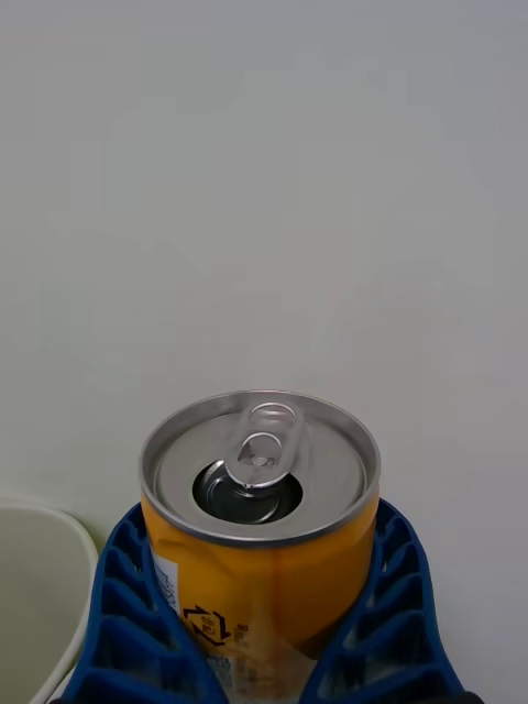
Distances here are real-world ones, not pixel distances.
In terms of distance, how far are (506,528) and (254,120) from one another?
0.869 feet

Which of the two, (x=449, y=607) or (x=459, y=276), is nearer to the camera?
(x=459, y=276)

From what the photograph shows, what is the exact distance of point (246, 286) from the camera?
0.817 ft

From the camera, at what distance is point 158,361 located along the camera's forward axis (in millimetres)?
274

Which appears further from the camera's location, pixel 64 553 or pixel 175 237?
pixel 64 553

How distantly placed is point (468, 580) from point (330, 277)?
7.80 inches

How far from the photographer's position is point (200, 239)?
250mm

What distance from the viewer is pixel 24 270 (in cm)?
28.2

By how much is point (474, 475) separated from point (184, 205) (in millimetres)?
224

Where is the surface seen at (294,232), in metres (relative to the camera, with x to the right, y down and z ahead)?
(0.019, -0.067, 0.237)

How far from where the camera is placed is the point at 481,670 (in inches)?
11.20

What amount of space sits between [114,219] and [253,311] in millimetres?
101

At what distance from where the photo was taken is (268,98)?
8.83 inches

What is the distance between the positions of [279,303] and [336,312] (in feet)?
0.105

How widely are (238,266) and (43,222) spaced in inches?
5.15

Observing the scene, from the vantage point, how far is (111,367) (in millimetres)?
283

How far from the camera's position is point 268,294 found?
24.7 cm

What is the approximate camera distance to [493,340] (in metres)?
0.226

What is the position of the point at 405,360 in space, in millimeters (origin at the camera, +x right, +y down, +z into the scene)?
(79, 3, 236)

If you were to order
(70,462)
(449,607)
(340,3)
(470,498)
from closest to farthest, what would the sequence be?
1. (340,3)
2. (470,498)
3. (449,607)
4. (70,462)

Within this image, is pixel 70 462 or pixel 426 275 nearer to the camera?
pixel 426 275

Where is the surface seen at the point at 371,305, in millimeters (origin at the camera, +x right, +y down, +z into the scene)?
(61, -27, 235)

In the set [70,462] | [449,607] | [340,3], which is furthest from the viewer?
[70,462]
